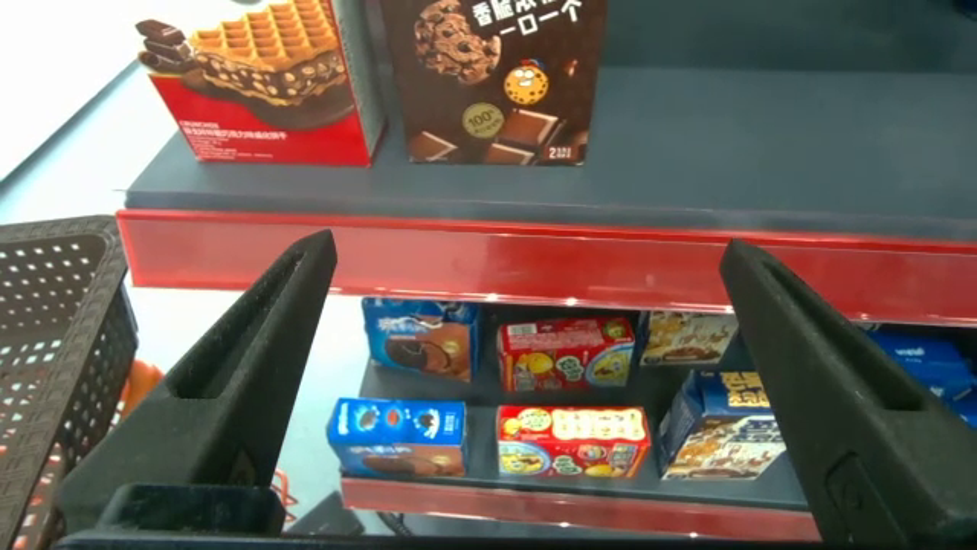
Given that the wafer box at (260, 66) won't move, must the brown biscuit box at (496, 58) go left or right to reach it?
left
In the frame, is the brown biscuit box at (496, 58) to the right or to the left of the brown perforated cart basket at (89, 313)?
right
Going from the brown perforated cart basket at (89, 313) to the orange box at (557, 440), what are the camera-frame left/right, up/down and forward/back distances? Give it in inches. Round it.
11 inches right, 5 inches down, 9 inches forward
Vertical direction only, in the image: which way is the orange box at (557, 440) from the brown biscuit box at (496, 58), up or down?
down
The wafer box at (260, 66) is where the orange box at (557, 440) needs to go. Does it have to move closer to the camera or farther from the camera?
closer
